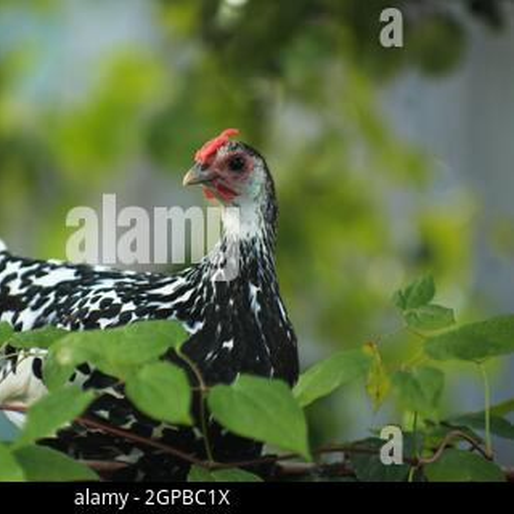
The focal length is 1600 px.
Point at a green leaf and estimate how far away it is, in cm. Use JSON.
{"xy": [111, 349], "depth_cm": 124.2}
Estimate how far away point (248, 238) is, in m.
1.574
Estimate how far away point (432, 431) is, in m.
1.455
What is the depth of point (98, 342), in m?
1.246
